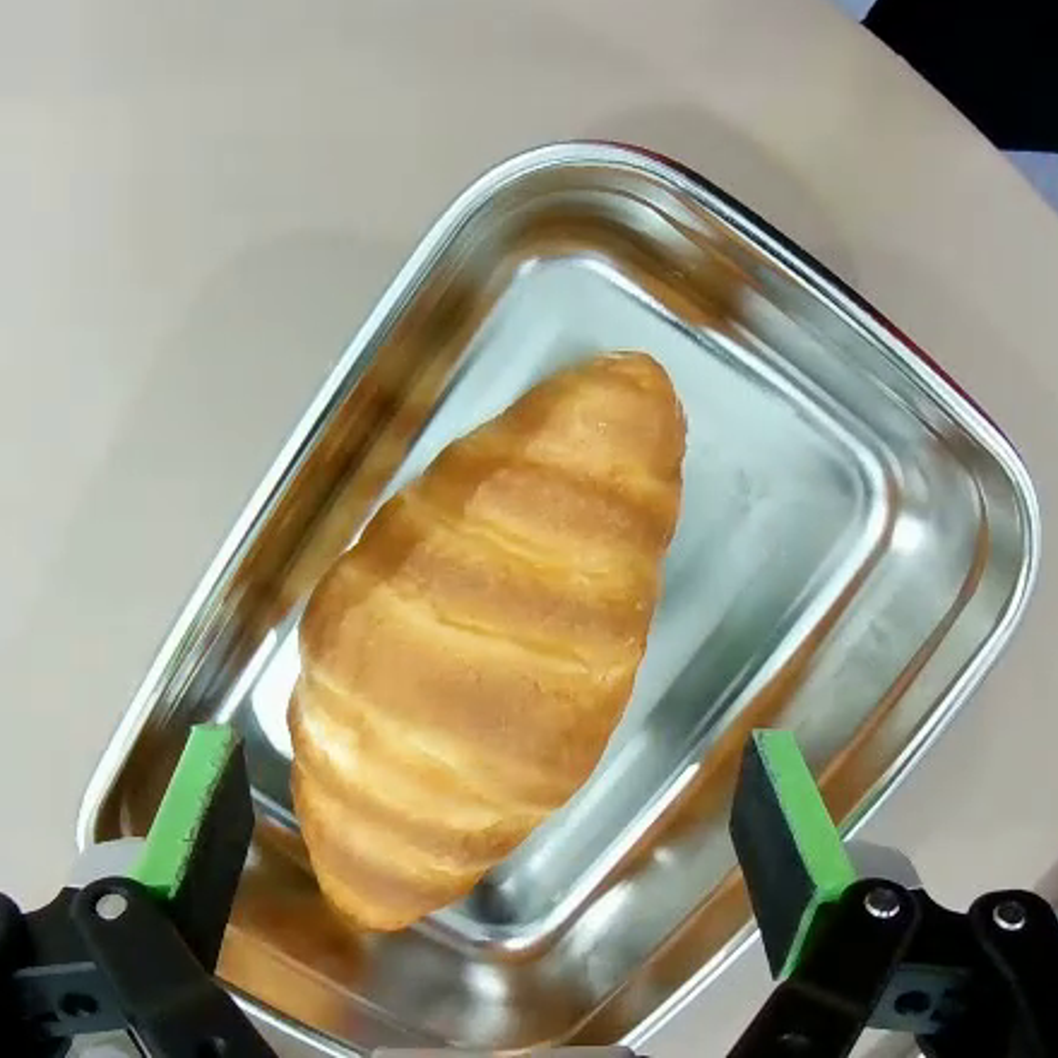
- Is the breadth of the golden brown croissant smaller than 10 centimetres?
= Yes
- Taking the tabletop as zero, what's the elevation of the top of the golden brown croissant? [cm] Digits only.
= 4.7
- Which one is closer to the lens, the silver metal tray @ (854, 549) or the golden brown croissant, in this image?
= golden brown croissant
